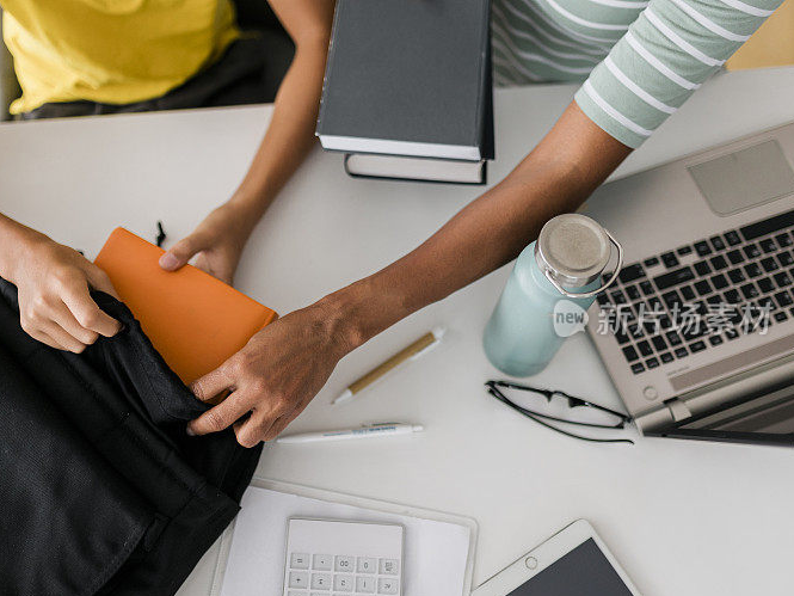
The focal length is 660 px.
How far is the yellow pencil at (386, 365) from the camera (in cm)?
77.2
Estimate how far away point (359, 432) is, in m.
0.750
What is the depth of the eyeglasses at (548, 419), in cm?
75.8
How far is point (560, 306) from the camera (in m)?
0.629
